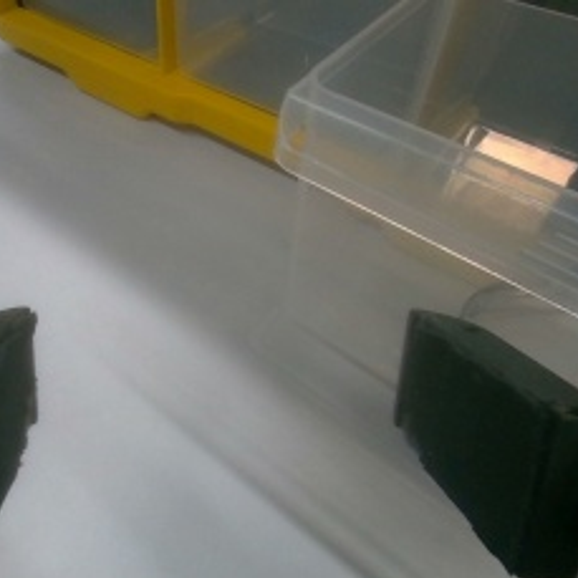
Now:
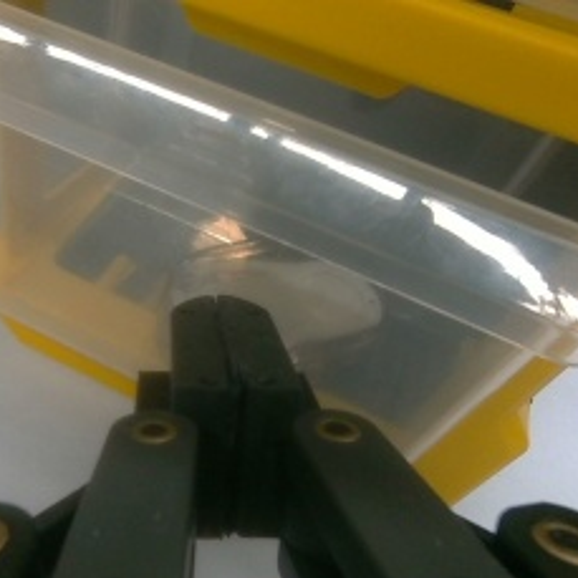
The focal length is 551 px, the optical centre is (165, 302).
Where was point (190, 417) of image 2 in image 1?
on the gripper
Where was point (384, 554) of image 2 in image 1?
on the gripper
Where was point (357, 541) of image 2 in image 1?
on the gripper
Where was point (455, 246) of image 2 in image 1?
out of view
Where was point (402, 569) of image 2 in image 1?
on the gripper
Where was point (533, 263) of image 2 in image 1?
out of view
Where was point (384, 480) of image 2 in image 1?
on the gripper
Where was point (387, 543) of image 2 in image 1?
on the gripper
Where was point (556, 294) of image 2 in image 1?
out of view
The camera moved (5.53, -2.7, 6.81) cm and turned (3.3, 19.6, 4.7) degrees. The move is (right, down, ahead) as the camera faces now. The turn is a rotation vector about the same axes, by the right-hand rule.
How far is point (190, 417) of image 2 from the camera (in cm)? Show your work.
In image 1: it moves with the camera, so can't triangulate
Depth by eye ≈ 7.6 cm
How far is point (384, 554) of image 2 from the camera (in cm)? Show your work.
In image 1: it moves with the camera, so can't triangulate
Depth by eye ≈ 5.0 cm
